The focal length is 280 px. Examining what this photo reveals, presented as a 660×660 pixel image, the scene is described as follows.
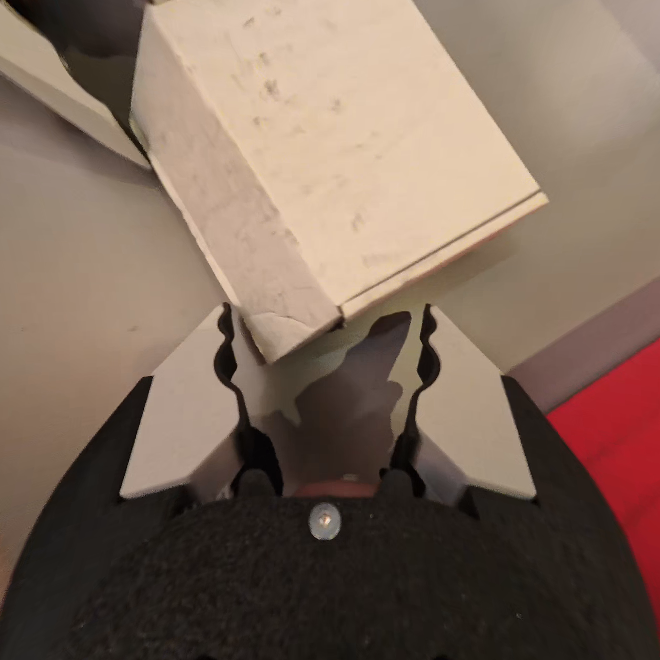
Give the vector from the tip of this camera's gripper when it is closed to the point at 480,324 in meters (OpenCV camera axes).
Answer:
(0.091, 0.012, 0.014)

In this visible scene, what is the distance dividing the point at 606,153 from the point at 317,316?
0.226m

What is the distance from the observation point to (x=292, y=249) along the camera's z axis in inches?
4.19

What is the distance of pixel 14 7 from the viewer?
0.167 metres

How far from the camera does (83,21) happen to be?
0.565ft

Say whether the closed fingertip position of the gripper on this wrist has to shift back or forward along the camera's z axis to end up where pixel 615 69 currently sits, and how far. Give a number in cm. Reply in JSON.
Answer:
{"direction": "forward", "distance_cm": 3.4}

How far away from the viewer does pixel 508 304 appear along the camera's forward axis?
0.551ft

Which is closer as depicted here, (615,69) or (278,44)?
(278,44)

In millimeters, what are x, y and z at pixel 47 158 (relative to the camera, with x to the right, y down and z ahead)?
(-167, -101, 163)

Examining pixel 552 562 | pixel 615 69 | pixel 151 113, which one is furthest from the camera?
pixel 615 69

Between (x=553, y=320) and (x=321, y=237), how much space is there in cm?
15.5

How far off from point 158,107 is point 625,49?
29.9 cm

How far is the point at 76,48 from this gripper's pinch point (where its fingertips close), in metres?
0.222

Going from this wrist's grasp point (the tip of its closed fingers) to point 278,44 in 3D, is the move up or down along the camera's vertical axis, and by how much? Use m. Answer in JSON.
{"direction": "up", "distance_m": 0.099}

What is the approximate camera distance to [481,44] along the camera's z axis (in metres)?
0.184

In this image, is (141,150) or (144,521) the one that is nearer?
(144,521)

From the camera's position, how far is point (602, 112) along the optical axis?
0.183 meters

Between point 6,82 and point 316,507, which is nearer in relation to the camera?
point 316,507

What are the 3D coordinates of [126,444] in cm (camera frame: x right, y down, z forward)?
(-4.9, 2.7, 6.6)

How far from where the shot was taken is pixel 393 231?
110 mm

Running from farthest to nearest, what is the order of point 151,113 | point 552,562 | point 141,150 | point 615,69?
1. point 615,69
2. point 141,150
3. point 151,113
4. point 552,562

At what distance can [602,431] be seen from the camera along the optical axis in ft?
0.391

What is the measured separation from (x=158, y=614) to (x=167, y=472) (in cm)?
2.6

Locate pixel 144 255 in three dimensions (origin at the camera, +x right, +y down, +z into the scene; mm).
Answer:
(-108, -43, 161)

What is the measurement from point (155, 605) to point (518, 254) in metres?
0.212

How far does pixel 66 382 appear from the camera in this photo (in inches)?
5.98

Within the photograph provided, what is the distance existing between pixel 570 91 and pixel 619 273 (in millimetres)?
125
